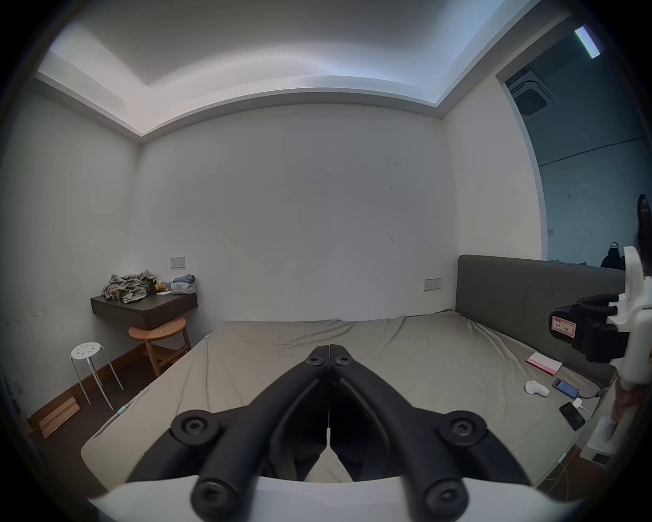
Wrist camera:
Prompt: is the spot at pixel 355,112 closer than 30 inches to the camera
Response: No

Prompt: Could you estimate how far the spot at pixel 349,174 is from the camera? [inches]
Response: About 55.0 inches

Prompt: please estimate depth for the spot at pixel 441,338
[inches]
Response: About 40.1 inches

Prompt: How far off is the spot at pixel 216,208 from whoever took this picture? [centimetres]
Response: About 137.3 centimetres

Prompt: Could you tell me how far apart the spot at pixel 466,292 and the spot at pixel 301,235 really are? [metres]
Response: About 1.409 metres

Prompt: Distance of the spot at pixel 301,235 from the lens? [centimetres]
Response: About 141.3 centimetres

